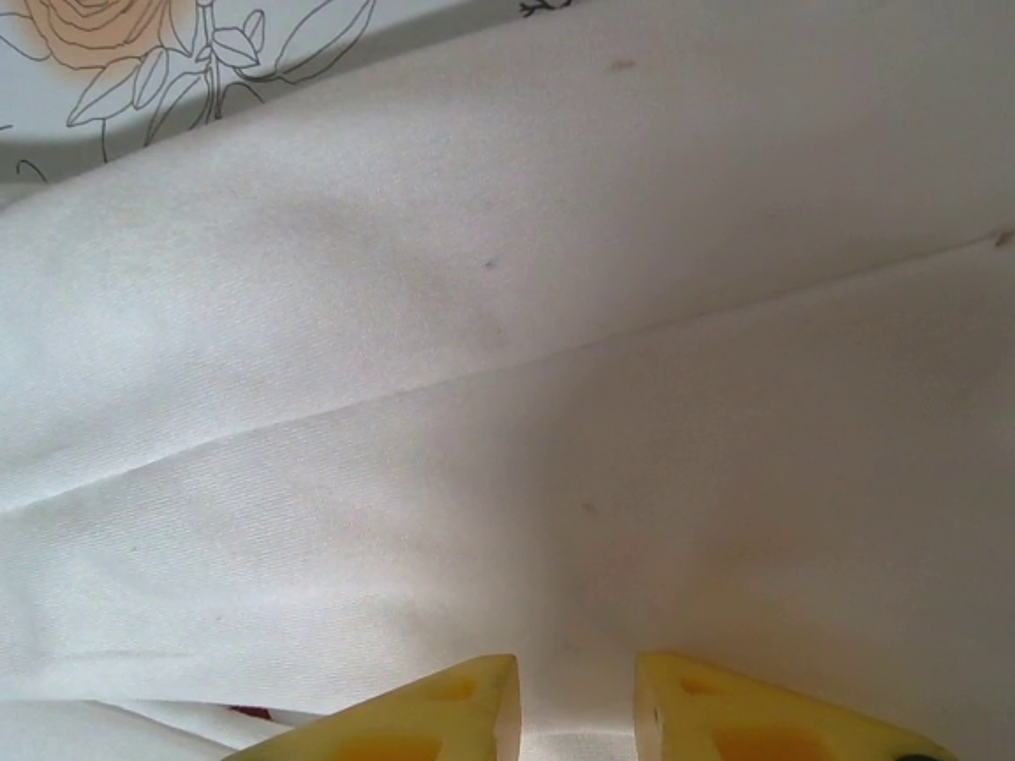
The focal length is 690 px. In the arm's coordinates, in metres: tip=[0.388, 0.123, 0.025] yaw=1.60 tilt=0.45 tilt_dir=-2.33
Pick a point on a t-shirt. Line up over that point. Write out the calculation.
T-shirt: pixel (564, 353)
Where the gripper would land: (588, 668)
Gap right in the picture ~ -0.001 m
Gap up in the picture ~ 0.045 m
Picture right, in the arm's axes = (cos(yaw), sin(yaw)) = (cos(1.60), sin(1.60)) = (-0.029, 1.000)
Picture up, in the arm's axes = (-sin(yaw), cos(yaw)) = (-1.000, -0.029)
Move = gap right * picture right + gap up * picture up = -0.001 * (-0.029, 1.000) + 0.045 * (-1.000, -0.029) = (-0.045, -0.002) m
Target = tip + move = (0.388, 0.123) + (-0.045, -0.002) = (0.343, 0.121) m
Distance to move = sqrt((-0.045)**2 + (-0.002)**2) = 0.045 m
Lined up to begin with (within 0.02 m)? 0.045 >= 0.02, so no
